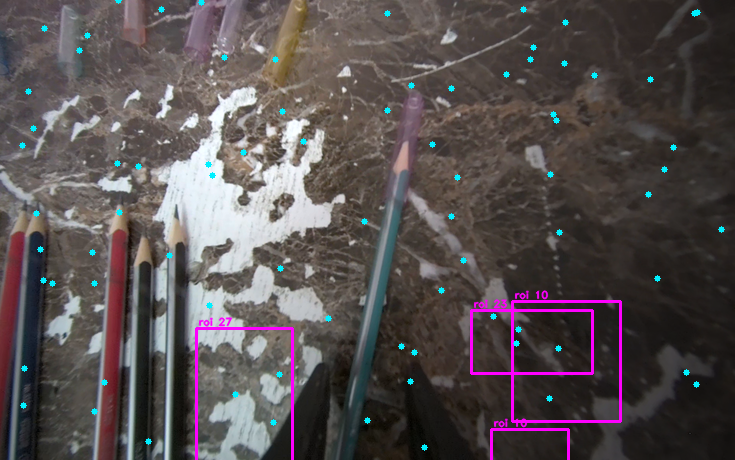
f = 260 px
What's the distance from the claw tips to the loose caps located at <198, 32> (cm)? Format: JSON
{"result_cm": 19.6}

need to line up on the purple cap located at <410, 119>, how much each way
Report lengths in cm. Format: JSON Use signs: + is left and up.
{"left_cm": -2.0, "up_cm": 7.8}

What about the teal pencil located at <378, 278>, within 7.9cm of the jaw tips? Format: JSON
{"result": true}

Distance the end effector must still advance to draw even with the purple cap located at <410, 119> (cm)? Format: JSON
{"result_cm": 6.4}

